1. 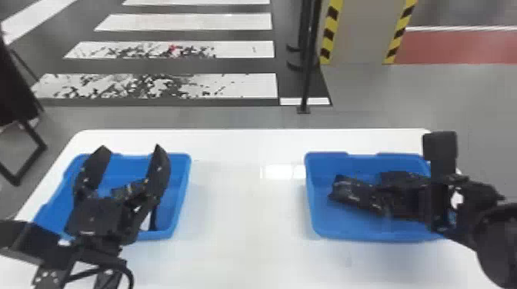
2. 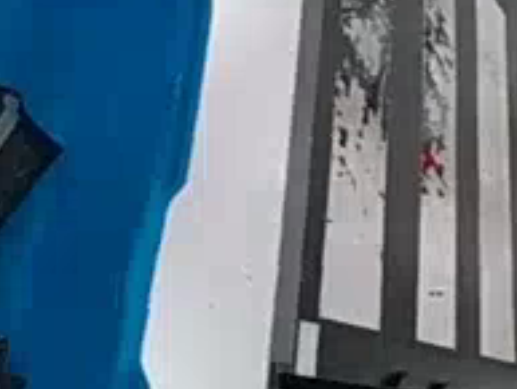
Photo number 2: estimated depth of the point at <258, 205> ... 434 millimetres
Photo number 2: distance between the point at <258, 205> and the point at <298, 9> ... 183 millimetres
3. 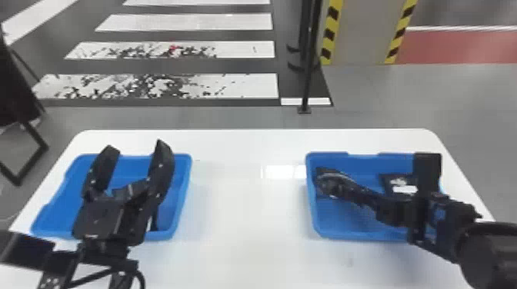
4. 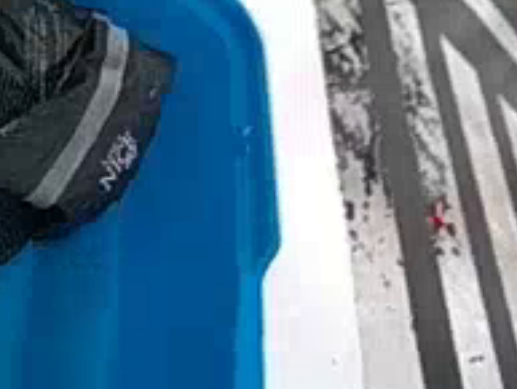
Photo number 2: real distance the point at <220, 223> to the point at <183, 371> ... 98 millimetres
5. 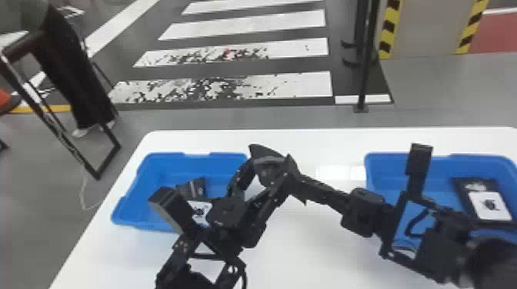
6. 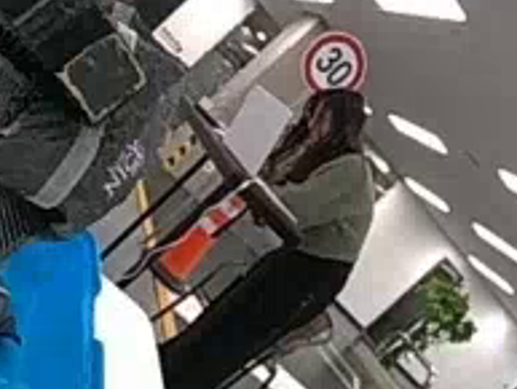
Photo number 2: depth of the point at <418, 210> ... 2515 millimetres
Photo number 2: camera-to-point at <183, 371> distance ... 363 millimetres
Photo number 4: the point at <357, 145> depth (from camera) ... 2244 millimetres
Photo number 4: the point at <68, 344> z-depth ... 229 millimetres
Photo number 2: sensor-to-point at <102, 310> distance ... 252 millimetres
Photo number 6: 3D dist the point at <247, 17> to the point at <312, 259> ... 5384 millimetres
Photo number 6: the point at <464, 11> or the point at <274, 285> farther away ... the point at <464, 11>
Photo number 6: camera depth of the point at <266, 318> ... 2147 millimetres
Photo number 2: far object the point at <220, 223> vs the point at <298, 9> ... the point at <298, 9>
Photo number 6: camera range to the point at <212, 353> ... 2181 millimetres
